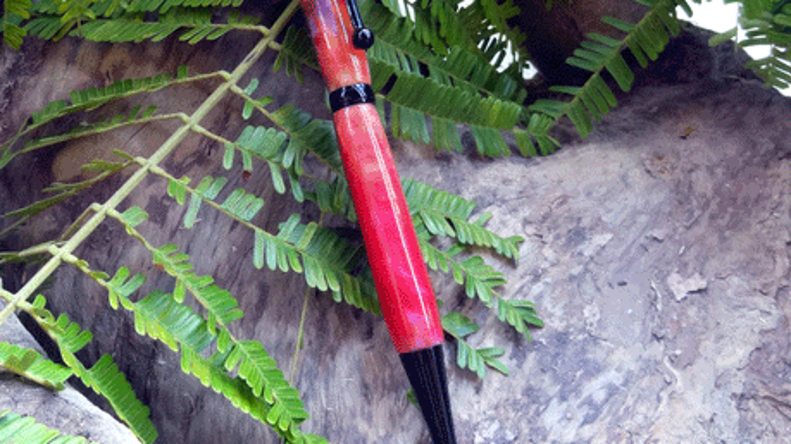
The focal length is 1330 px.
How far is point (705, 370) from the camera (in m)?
0.28
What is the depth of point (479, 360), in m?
0.28
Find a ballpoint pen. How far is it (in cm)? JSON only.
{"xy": [361, 131], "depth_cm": 26.7}
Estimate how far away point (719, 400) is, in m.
0.27
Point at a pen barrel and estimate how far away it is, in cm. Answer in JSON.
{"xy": [388, 231], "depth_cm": 26.2}
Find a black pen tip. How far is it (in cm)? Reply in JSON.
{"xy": [433, 398], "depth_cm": 26.1}
